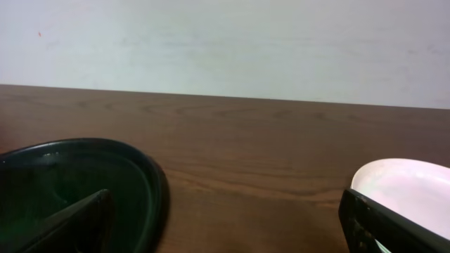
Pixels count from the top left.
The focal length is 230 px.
Tell me whether the tray near (133, 175) sits left of the fingers. Return a boolean.
true
Sideways move to line up with the plate near (412, 189), please.
25 cm to the right
Moving forward 30 cm along where it's aimed, does the hand stay short of the plate near (412, 189)? Return a boolean.
false
How much reach is still needed along the approach axis to get level with the tray near (133, 175)?
22 cm
